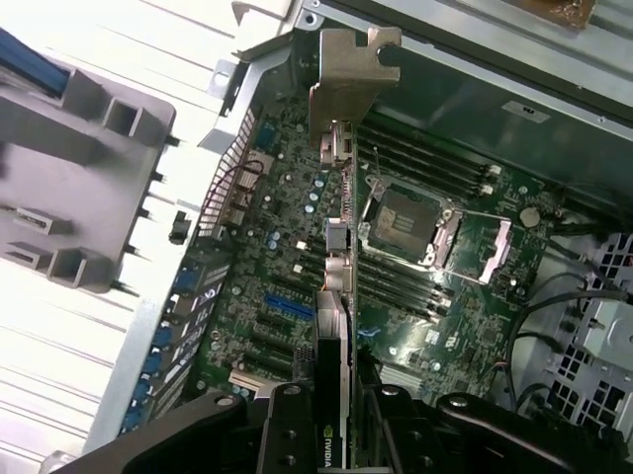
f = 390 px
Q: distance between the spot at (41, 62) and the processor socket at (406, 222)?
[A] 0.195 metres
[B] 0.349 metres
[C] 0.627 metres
[B] 0.349 metres

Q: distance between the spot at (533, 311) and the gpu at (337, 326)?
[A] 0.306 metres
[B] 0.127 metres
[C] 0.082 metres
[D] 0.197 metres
[A] 0.306 metres

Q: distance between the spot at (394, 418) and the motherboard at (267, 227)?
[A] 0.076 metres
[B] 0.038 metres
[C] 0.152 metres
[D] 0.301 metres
[D] 0.301 metres

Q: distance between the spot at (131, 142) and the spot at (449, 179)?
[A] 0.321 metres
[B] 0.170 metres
[A] 0.321 metres

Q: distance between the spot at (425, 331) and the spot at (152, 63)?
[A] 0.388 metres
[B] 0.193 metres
[A] 0.388 metres

